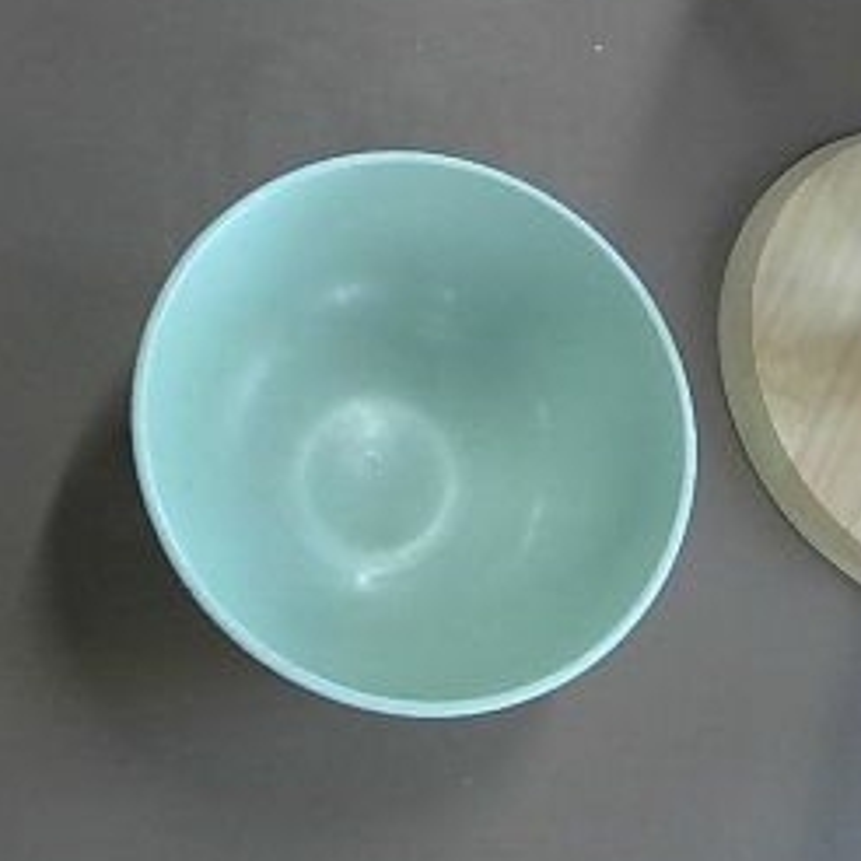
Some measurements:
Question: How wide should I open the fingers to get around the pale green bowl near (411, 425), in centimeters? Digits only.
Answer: 13.3

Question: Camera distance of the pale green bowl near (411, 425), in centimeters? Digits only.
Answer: 42.0

